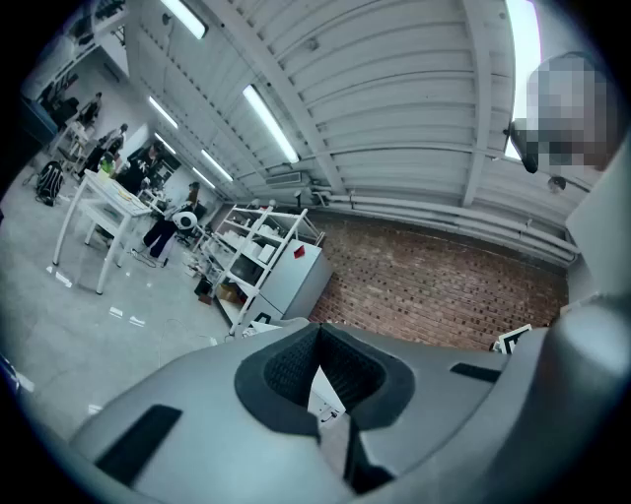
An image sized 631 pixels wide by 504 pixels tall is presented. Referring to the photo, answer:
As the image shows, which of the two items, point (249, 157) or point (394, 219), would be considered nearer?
point (394, 219)

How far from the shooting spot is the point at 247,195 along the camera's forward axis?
4.837 m

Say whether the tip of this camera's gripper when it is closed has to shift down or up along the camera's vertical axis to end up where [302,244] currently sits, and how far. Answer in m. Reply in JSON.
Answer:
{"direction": "up", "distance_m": 0.127}

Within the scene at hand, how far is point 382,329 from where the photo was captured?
1.531 m

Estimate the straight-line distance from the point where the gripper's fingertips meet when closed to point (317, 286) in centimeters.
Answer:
185.0

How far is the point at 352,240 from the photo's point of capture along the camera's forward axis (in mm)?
2355

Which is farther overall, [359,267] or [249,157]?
[249,157]

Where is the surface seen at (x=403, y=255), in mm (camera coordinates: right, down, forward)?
(1169, 69, 1864)

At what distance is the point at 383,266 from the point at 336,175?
1.669 m

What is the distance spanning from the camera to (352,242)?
2337 millimetres

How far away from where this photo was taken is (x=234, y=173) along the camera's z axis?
165.79 inches

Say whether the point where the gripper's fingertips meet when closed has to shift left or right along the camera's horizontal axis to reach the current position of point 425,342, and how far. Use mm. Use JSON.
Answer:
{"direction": "right", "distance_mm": 1154}

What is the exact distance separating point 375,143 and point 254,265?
269.1cm

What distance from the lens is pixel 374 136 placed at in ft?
4.982

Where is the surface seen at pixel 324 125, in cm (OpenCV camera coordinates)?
(9.8, -172.4, 169.6)

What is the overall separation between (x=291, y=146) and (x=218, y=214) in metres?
4.410

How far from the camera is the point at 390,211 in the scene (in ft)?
6.545

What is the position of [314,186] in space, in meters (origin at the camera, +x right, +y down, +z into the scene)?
(-0.072, -1.248, 2.769)

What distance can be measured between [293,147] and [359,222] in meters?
1.582

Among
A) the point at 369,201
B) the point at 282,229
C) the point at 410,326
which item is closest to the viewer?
the point at 410,326

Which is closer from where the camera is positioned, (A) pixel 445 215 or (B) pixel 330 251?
(A) pixel 445 215

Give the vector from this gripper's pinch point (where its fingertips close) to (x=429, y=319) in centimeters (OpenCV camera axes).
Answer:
(124.0, 72.2, 124.1)

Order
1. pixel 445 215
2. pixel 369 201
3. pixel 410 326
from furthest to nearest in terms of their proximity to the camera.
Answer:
1. pixel 369 201
2. pixel 445 215
3. pixel 410 326

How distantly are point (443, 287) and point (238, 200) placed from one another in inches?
242.20

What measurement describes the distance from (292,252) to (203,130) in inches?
164.05

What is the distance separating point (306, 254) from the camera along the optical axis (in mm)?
1772

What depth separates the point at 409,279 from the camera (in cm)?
168.0
